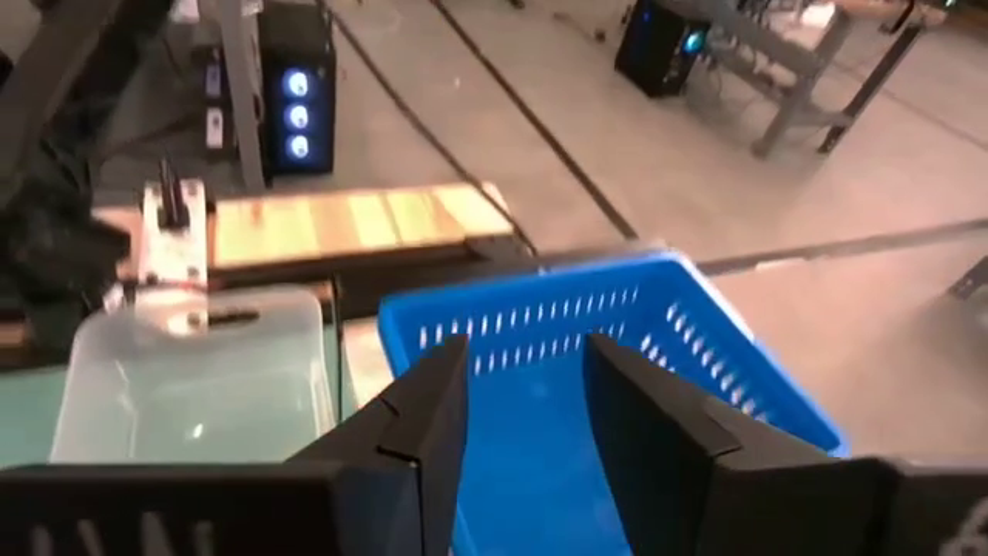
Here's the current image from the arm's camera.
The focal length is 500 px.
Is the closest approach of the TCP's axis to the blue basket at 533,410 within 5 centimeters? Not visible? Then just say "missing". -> nope
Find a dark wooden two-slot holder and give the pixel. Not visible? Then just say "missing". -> missing
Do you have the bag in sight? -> nope
